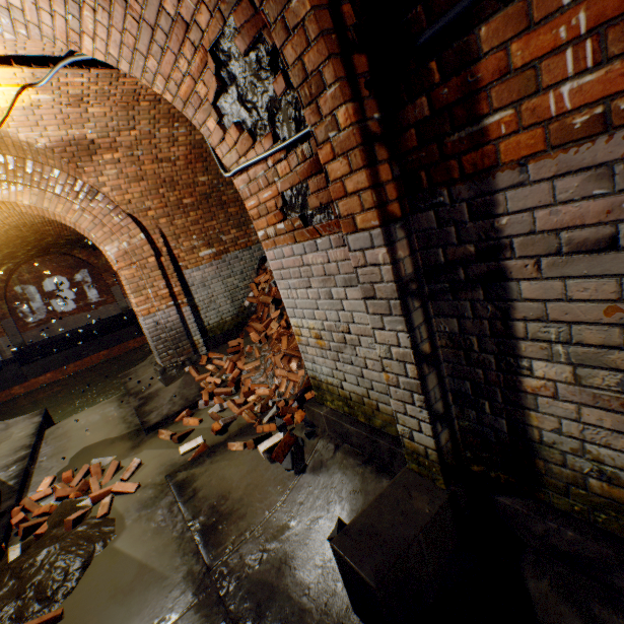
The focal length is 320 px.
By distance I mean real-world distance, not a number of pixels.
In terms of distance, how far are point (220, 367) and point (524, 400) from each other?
19.4 ft

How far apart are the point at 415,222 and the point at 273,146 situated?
3.62 feet

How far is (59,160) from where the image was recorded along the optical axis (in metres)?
4.99

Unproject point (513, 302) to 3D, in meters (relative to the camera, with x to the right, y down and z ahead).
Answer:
(0.87, -0.04, 1.41)

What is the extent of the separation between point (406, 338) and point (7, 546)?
5.02 m

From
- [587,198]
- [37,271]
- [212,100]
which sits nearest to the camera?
[587,198]

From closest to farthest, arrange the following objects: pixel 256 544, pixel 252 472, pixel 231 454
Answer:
pixel 256 544, pixel 252 472, pixel 231 454

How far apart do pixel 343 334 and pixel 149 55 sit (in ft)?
8.21

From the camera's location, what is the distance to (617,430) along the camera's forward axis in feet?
4.26

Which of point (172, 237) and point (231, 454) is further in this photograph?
point (172, 237)

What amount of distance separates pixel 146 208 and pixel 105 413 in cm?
428

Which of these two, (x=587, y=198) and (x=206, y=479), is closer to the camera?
(x=587, y=198)

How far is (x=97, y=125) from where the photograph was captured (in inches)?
189

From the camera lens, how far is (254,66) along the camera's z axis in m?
1.89

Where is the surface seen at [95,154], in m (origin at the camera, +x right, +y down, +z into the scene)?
(-3.46, -2.51, 5.15)

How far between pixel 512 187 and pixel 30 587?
181 inches

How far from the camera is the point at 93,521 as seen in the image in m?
3.55

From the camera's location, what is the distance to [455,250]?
5.00 feet

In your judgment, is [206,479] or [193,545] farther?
[206,479]

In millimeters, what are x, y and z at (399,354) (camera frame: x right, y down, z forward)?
(475, 233, 1777)

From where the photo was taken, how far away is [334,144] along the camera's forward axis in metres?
1.52

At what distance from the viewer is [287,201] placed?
233 cm

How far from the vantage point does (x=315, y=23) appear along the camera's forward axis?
129 centimetres
